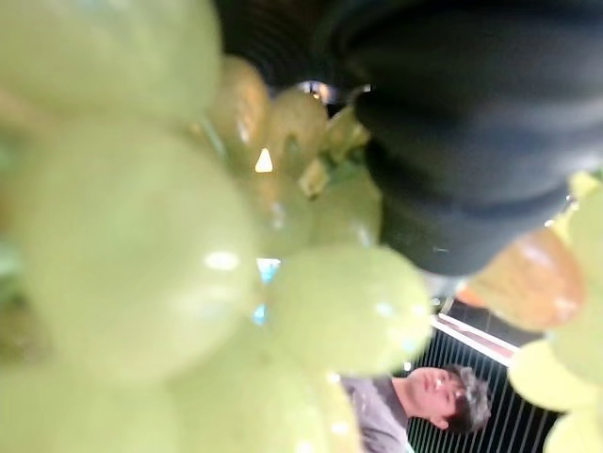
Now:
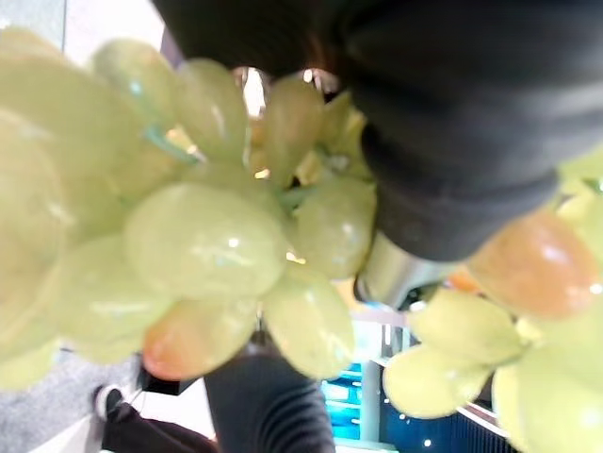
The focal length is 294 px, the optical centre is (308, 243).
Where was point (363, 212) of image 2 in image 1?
moved
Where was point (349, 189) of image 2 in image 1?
moved
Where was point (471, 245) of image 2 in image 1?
moved
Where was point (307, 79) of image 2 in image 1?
moved
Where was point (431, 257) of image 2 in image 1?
on the gripper
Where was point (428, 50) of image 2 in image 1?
on the gripper
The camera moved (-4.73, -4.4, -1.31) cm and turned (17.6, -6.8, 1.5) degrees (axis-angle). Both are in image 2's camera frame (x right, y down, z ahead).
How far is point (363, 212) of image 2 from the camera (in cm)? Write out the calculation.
Match in image 1: it moved, so can't triangulate
Depth ≈ 7.6 cm
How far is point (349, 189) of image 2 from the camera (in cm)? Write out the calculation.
Match in image 1: it moved, so can't triangulate
Depth ≈ 7.9 cm
